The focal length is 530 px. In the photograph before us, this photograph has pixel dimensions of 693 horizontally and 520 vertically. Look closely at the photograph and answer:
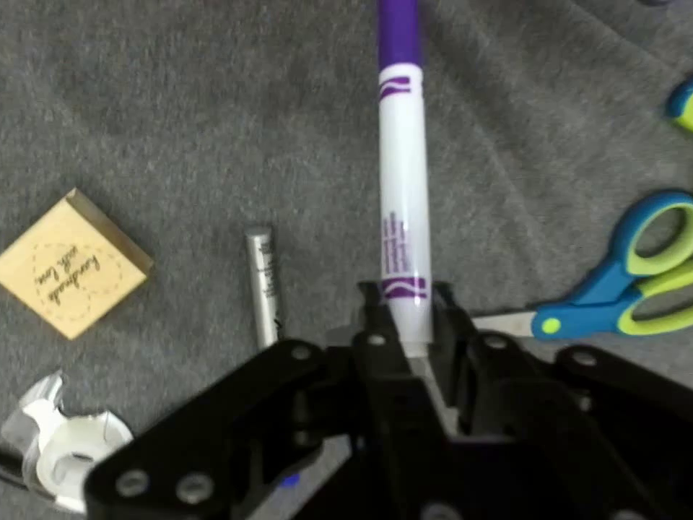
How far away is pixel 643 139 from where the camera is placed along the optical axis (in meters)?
0.275

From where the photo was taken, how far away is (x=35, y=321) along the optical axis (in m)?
0.271

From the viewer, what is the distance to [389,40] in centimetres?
17.7

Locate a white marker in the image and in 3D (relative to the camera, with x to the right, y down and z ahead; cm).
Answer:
[404,167], at (1.8, -2.9, 16.7)

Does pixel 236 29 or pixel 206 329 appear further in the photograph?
pixel 206 329

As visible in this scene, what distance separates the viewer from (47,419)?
29.3 cm

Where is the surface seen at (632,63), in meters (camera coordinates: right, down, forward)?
(0.135, -0.093, 0.260)

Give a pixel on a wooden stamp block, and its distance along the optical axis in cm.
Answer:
(68, 267), 23.7 cm

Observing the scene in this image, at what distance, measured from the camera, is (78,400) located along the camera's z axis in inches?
11.56

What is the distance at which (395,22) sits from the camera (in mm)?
177

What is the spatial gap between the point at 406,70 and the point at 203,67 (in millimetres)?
107

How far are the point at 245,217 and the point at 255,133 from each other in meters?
0.043

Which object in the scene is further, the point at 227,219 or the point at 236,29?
the point at 227,219

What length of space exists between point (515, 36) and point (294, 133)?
11.0 cm

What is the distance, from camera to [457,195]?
0.903 ft

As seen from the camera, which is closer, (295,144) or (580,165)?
(295,144)

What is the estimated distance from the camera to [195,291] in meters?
0.279

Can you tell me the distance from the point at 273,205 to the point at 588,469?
207 millimetres

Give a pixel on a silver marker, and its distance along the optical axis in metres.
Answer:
[263,286], 0.272 metres

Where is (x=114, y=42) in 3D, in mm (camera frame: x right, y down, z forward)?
(-102, -95, 227)

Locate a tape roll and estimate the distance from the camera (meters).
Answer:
[76, 454], 0.288 meters
